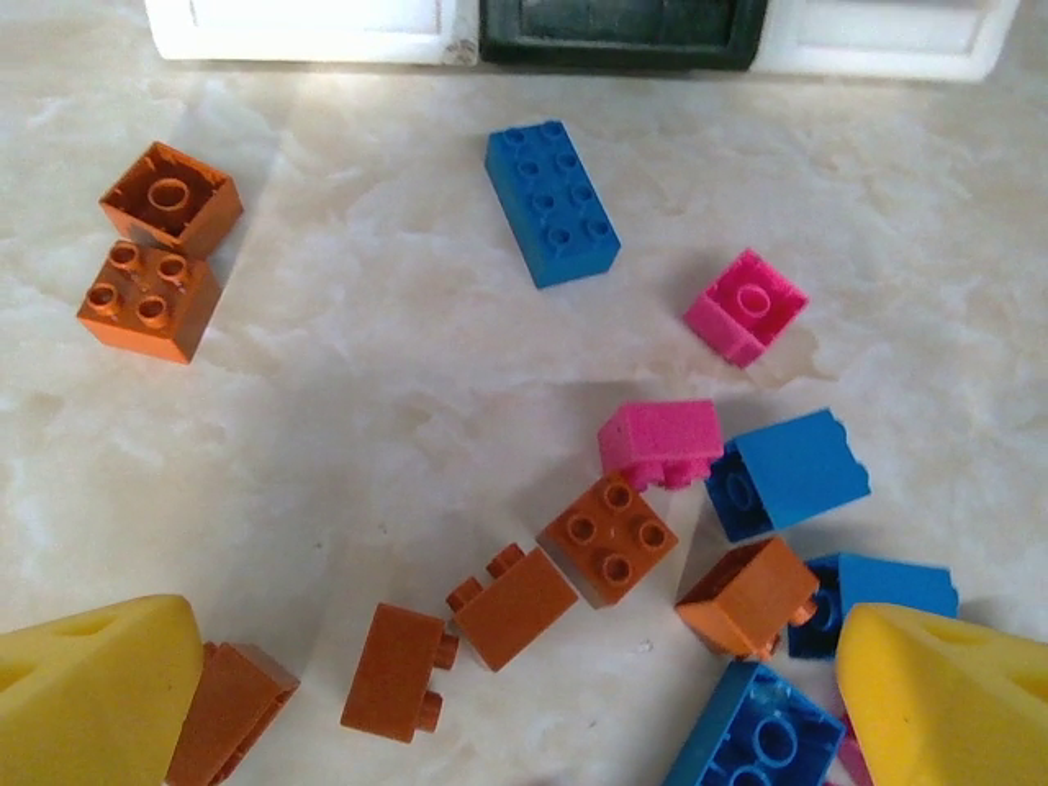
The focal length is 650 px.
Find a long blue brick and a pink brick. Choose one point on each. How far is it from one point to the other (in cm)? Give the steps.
Long blue brick: at (562, 228), depth ≈ 23.9 cm
Pink brick: at (747, 307), depth ≈ 24.9 cm
Difference in the image plane ≈ 7.8 cm
Depth difference = 24.9 - 23.9 = 1.0 cm
Straight-line distance = √(difference in the image plane² + depth difference²) = √(7.8² + 1.0²) = 7.9 cm
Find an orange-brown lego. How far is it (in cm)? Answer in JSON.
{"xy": [390, 703], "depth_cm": 16.7}
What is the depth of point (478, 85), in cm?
28.8
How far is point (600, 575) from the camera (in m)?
0.196
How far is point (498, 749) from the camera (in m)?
0.194
